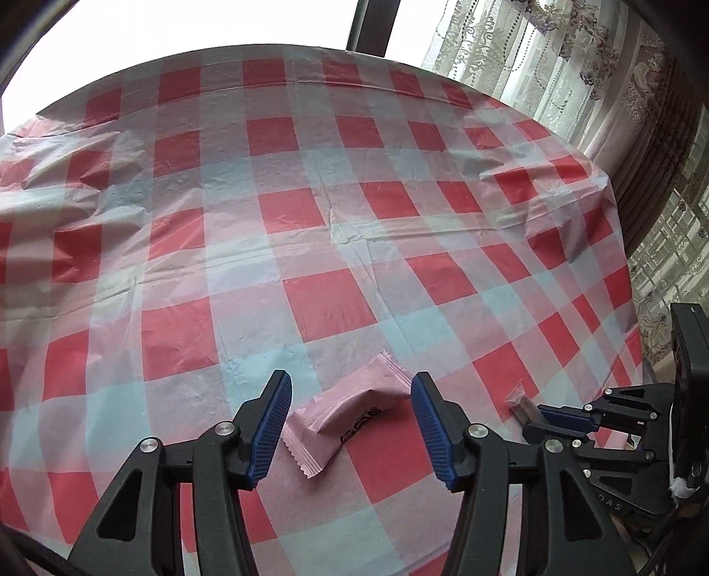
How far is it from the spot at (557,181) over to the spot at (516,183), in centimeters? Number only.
7.3
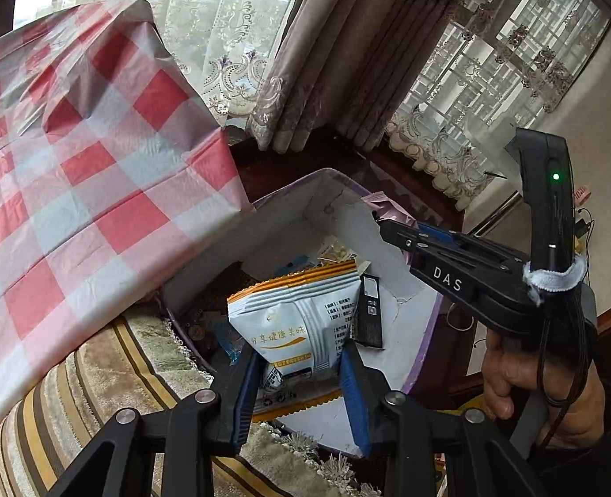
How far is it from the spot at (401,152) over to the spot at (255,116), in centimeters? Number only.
97.7
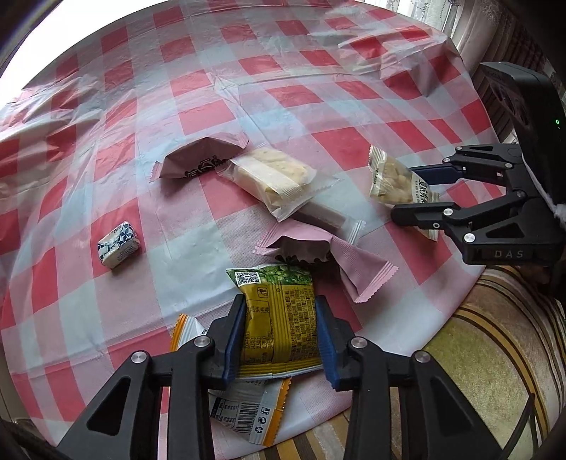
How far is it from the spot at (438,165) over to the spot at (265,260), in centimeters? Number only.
16.6
